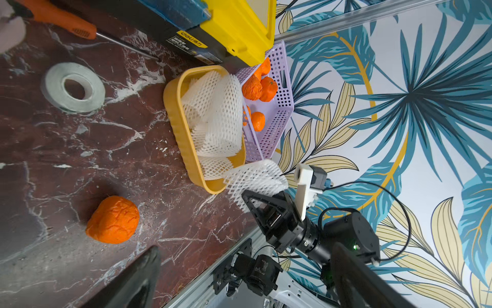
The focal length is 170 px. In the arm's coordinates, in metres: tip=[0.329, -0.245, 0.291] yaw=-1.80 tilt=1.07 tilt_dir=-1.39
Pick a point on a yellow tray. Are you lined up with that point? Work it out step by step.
Yellow tray: at (176, 117)
Where the gripper would land if it went straight down: (73, 182)
Offset right in the picture ≈ 0.134 m
Offset up in the picture ≈ 0.088 m
Picture right, in the arm's axes = (cos(yaw), sin(yaw)) = (cos(-1.80), sin(-1.80)) = (-0.227, -0.974)
Picture up, in the arm's axes = (-sin(yaw), cos(yaw)) = (0.974, -0.227)
Move = offset right × picture right + offset up × picture up = 0.134 × (-0.227, -0.974) + 0.088 × (0.974, -0.227) = (0.055, -0.150) m
New position = tip + move = (0.329, -0.245) + (0.055, -0.150) = (0.384, -0.395) m
Length of the move = √(0.055² + (-0.150)²) = 0.160 m
Lined up (within 0.02 m)? 0.160 ≥ 0.02, so no
